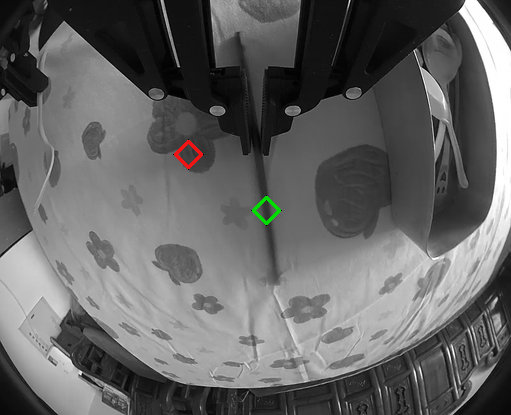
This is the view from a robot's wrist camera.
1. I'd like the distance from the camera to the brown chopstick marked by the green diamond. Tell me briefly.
Maybe 14.6 centimetres.
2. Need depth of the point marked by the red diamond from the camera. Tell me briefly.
13.2 centimetres, roughly.
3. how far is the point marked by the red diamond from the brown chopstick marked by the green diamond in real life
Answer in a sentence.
I'd say 7.0 centimetres.
